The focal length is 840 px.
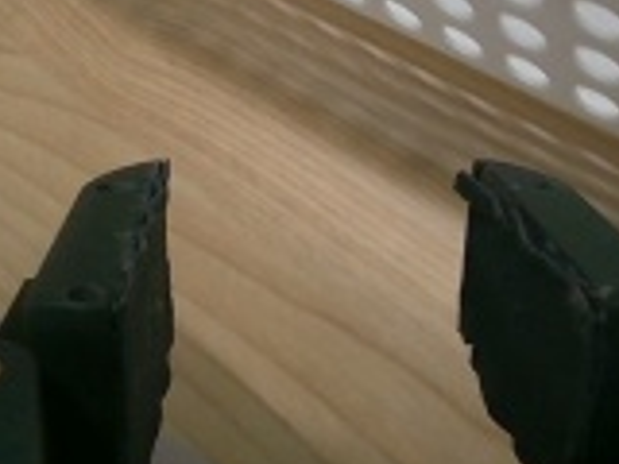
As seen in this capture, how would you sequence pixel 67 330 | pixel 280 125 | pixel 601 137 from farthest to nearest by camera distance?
pixel 280 125
pixel 601 137
pixel 67 330

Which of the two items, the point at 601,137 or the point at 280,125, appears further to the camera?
the point at 280,125

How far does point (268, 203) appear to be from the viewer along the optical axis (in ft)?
0.606

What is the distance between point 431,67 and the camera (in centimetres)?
18.3

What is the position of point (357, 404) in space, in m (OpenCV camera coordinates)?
(0.009, 0.033, 0.167)

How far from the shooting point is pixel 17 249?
7.90 inches

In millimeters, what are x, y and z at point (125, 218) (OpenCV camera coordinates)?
(-19, -1, 87)

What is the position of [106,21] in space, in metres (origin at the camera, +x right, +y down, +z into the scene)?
(-0.053, -0.055, 0.213)

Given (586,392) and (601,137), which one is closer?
(586,392)

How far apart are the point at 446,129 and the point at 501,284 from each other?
9.2 cm

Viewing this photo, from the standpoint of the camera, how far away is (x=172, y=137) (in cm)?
19.7

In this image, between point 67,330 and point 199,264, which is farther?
point 199,264

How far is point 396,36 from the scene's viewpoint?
187 mm

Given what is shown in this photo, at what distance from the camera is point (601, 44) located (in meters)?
0.130

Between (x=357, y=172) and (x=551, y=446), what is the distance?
0.106 metres

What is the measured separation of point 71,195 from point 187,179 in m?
0.031

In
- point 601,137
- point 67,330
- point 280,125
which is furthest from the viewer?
point 280,125

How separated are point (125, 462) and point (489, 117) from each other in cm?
12.2

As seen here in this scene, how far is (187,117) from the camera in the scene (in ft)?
0.647

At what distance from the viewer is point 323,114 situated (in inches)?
7.37

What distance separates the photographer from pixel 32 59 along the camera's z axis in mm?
217

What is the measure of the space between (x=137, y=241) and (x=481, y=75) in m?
0.115
